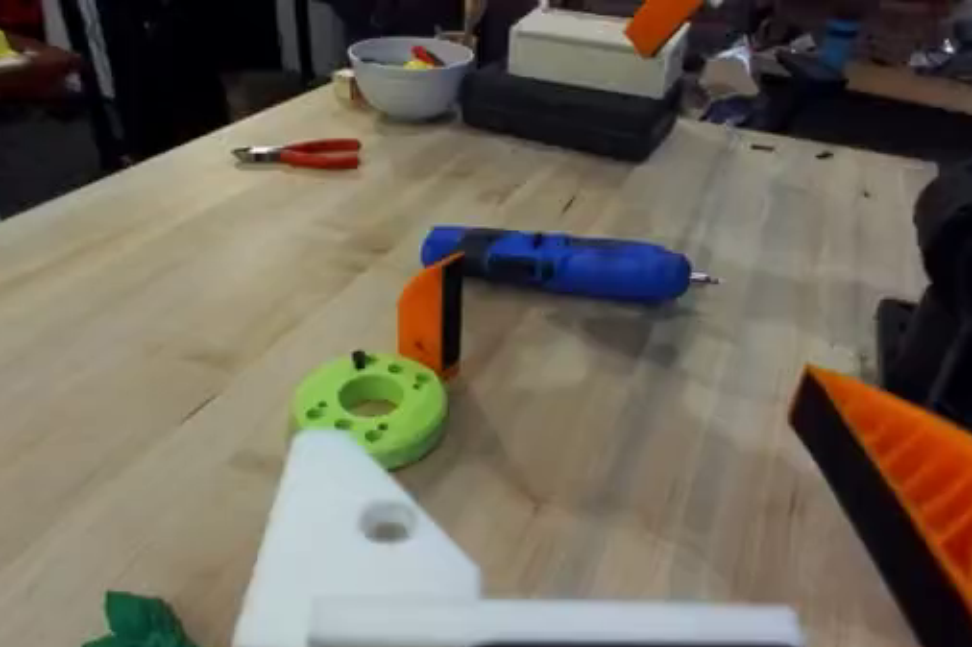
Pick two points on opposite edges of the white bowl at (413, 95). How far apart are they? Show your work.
Physical span ≈ 12.4 cm
Edges: (356, 78), (461, 78)
Span in pixels = 461 − 356 = 105 px
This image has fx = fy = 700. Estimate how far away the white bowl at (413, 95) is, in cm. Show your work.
Distance = focal length × physical span / span in pixels = 700 × 12.4 / 105 = 82.7 cm
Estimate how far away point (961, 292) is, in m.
0.360
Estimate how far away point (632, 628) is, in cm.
10.7
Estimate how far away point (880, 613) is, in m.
0.332
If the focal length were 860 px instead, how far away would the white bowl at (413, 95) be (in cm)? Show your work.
Distance = focal length × physical span / span in pixels = 860 × 12.4 / 105 = 101.6 cm
